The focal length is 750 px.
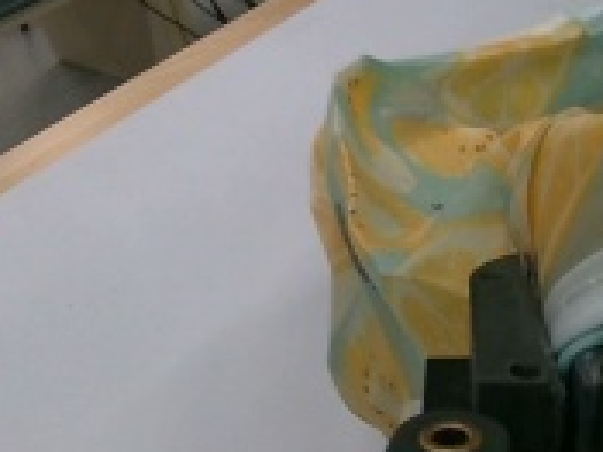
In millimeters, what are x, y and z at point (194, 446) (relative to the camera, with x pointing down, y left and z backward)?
(81, 38, -284)

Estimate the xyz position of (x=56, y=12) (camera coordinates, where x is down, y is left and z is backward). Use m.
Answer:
(-0.529, 0.590, -2.073)

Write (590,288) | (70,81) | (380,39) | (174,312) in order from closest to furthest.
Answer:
(590,288)
(174,312)
(380,39)
(70,81)

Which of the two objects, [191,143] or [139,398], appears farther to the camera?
[191,143]

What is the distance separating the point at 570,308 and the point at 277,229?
28.8 centimetres

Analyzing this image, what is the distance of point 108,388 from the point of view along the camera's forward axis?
0.319 meters

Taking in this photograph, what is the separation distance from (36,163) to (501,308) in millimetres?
462

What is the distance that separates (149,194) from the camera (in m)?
0.424

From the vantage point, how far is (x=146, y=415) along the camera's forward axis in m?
0.302

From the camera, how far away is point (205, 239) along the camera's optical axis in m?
0.381

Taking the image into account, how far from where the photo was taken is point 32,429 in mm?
312

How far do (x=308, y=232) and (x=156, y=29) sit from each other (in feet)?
5.009

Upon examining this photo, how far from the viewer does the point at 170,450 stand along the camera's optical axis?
286 millimetres

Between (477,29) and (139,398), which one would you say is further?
(477,29)

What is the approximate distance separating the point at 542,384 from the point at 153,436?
0.787 ft

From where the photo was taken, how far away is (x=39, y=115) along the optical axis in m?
1.932

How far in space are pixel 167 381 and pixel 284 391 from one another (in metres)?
0.051

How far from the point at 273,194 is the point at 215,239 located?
4.0cm

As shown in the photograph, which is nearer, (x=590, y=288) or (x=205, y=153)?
(x=590, y=288)

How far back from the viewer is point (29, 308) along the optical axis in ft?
1.219

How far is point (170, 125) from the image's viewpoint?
0.477 metres

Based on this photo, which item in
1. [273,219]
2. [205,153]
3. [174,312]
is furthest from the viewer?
[205,153]

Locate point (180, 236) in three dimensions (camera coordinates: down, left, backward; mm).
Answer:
(6, 56, -388)
